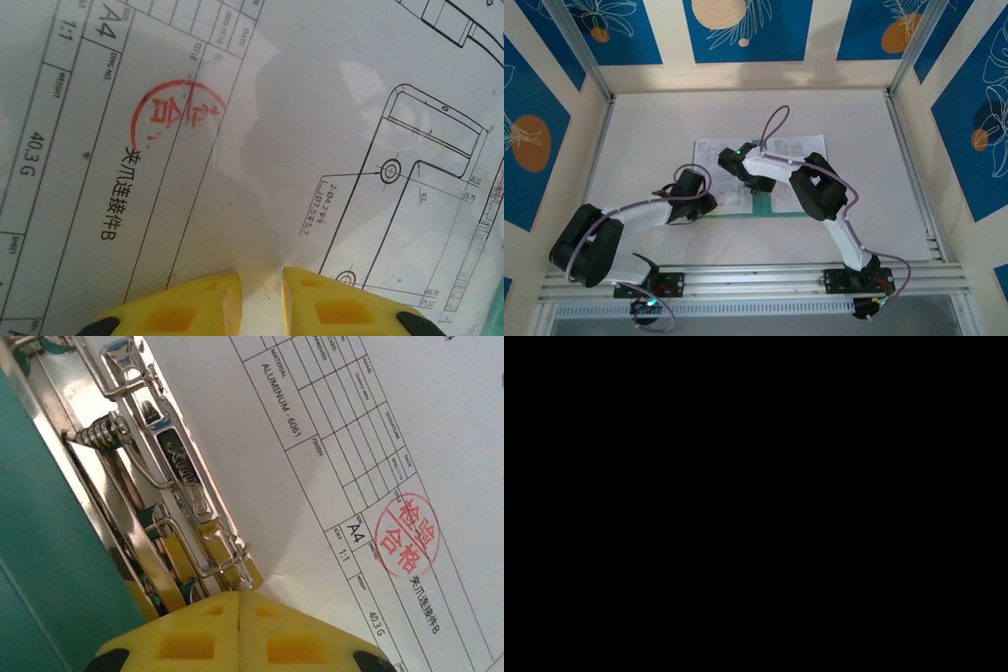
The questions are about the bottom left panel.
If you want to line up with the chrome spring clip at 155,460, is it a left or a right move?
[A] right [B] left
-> [B] left
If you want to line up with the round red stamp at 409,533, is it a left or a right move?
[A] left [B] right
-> [B] right
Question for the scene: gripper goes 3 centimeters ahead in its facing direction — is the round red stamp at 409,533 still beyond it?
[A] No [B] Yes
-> [A] No
